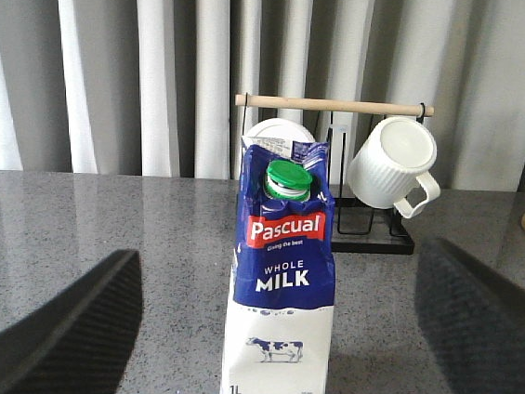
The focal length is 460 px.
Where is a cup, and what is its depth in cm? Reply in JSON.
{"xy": [396, 156], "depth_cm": 50.5}
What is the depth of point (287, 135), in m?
0.494
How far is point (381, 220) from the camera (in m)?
0.641
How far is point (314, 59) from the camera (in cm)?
70.8
